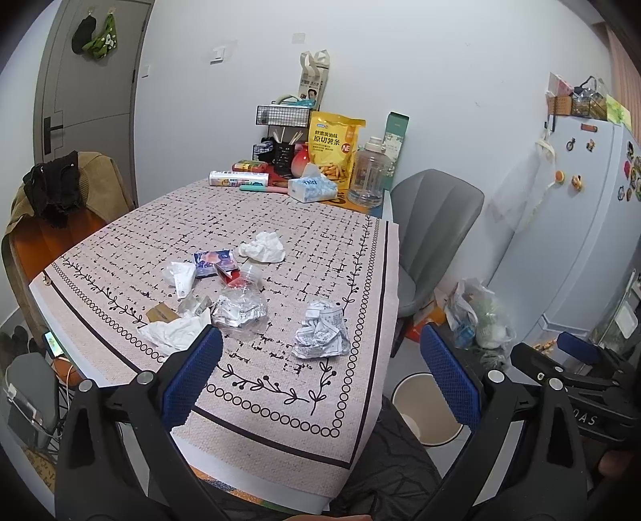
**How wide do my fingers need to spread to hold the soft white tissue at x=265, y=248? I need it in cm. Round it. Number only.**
6

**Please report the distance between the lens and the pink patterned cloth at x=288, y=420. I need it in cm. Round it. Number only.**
21

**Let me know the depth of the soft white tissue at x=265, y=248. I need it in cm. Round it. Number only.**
43

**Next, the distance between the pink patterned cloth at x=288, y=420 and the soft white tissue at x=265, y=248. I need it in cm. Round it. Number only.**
29

